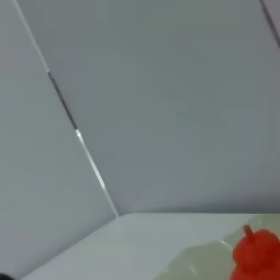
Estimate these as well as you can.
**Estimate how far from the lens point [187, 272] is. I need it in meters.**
0.656 m

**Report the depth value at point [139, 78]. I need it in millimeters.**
931 mm

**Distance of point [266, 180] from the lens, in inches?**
33.6 in

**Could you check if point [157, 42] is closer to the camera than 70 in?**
yes

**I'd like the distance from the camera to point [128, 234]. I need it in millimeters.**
991 mm

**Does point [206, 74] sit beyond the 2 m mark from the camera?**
no

